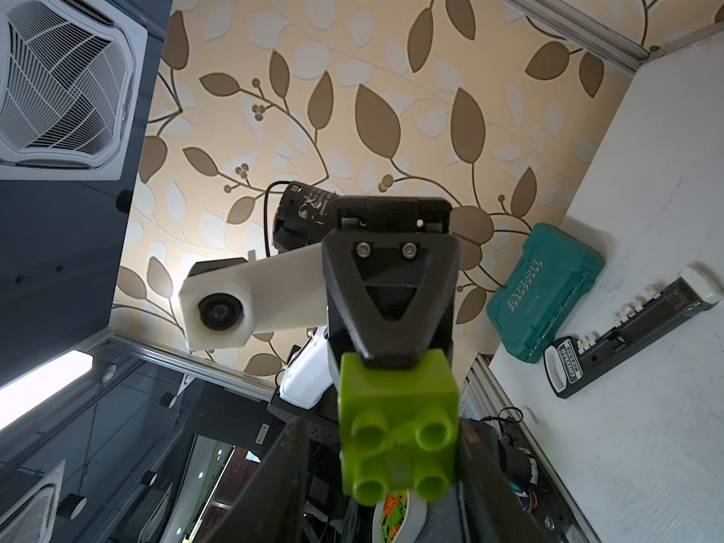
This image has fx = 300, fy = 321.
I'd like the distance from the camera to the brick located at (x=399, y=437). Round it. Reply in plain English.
Measured from the camera, the brick located at (x=399, y=437) is 3 in away.
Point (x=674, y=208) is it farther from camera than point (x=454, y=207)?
No.
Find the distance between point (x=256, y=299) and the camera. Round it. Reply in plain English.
The range from the camera to point (x=256, y=299) is 7 in.
